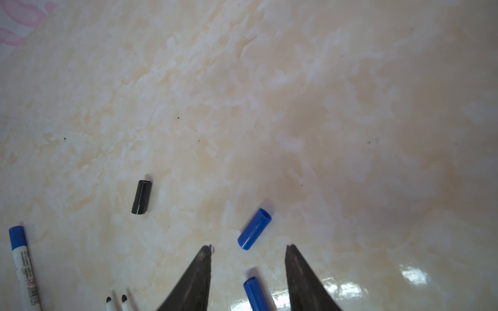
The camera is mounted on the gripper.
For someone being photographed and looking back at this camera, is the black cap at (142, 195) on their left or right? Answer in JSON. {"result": "right"}
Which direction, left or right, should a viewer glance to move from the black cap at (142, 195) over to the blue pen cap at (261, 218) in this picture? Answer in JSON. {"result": "right"}
